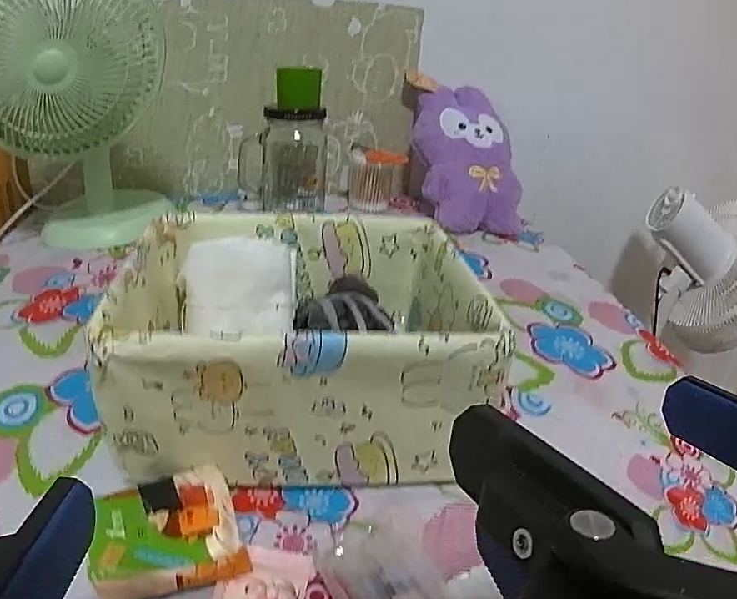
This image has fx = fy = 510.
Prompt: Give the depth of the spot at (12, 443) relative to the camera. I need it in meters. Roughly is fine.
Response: ~0.25 m

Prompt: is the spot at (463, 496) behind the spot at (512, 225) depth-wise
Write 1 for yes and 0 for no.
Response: 0

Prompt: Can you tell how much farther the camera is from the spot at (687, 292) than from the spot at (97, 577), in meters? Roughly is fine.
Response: ~0.59 m

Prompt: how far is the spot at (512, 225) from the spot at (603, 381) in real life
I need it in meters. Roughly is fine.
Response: ~0.31 m

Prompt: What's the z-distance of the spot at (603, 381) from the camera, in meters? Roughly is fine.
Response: ~0.38 m

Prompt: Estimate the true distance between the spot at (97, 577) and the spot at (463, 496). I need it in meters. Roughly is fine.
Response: ~0.19 m

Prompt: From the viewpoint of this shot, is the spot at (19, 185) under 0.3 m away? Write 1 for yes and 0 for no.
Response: 0

